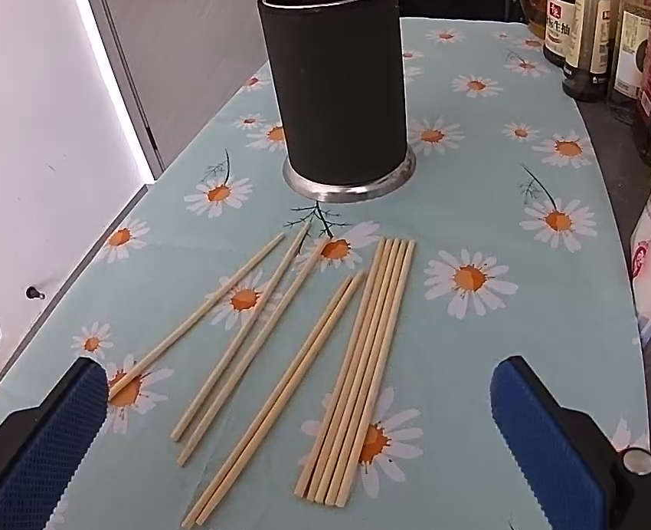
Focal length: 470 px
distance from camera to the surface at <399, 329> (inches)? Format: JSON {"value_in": 11.4}
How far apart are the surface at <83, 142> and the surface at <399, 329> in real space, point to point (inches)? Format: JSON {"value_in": 65.2}
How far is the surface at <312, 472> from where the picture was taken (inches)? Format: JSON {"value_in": 9.1}
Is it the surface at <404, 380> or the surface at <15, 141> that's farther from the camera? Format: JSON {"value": "surface at <15, 141>"}
